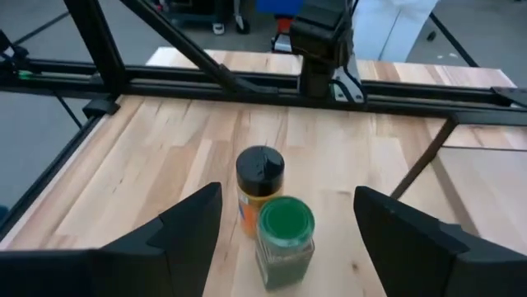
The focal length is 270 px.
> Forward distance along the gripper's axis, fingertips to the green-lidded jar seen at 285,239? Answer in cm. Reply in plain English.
Roughly 6.7 centimetres ahead of the tips.
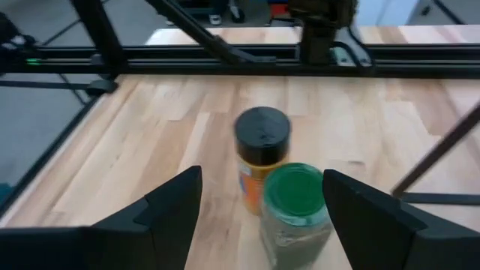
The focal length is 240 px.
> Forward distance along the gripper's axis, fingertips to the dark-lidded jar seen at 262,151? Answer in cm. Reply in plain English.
Roughly 6.5 centimetres ahead of the tips.
